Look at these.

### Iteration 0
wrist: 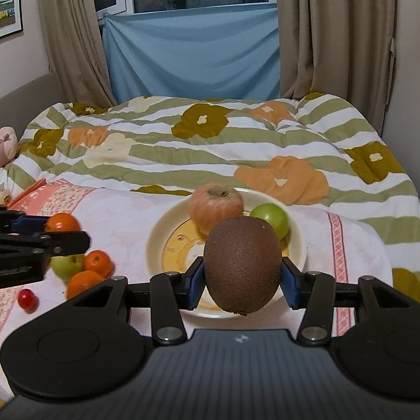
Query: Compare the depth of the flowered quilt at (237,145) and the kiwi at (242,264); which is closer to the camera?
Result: Weighing the flowered quilt at (237,145) against the kiwi at (242,264) for camera distance, the nearer is the kiwi.

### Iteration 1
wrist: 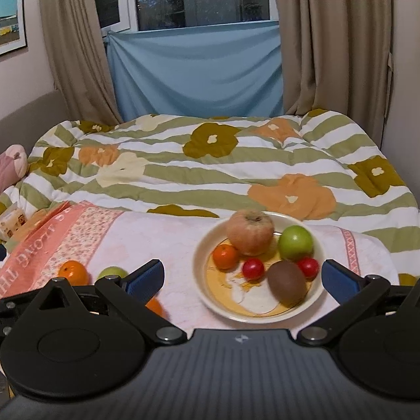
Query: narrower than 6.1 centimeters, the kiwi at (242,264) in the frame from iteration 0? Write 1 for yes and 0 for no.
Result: 1
